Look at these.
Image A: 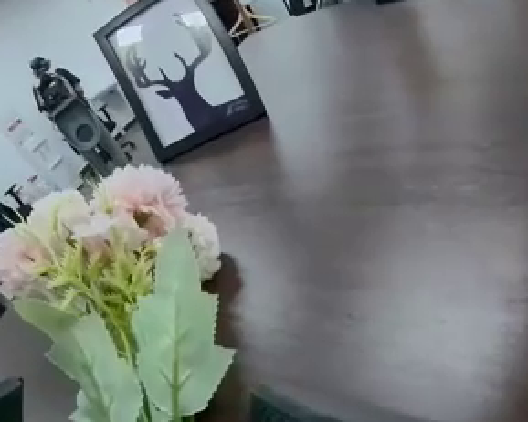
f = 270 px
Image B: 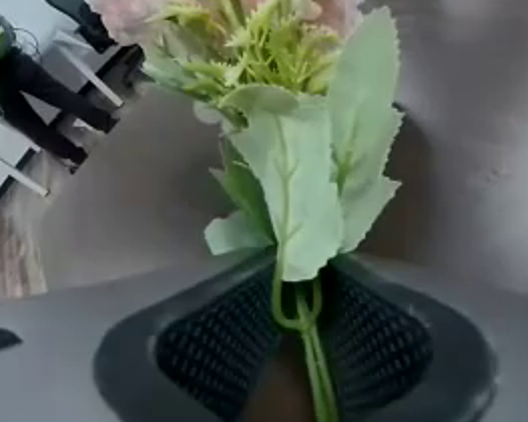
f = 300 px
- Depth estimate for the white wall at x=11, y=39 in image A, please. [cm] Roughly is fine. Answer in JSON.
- {"value_cm": 226}
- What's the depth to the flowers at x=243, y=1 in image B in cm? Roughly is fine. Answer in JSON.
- {"value_cm": 8}
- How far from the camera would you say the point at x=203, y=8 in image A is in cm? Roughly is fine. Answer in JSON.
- {"value_cm": 31}
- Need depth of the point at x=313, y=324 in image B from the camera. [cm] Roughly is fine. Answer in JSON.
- {"value_cm": 11}
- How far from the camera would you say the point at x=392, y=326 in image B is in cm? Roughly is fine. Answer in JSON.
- {"value_cm": 7}
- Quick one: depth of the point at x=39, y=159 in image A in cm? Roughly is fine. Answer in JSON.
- {"value_cm": 247}
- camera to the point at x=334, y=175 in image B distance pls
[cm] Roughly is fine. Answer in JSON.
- {"value_cm": 10}
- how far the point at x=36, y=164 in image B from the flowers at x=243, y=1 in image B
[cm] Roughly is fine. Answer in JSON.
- {"value_cm": 339}
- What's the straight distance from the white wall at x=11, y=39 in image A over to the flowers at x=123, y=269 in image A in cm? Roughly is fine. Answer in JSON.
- {"value_cm": 425}
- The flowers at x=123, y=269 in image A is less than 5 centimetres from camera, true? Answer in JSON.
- {"value": false}
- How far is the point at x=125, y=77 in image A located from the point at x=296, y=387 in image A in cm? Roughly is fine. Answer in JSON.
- {"value_cm": 39}
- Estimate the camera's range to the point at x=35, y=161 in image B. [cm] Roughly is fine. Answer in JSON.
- {"value_cm": 271}
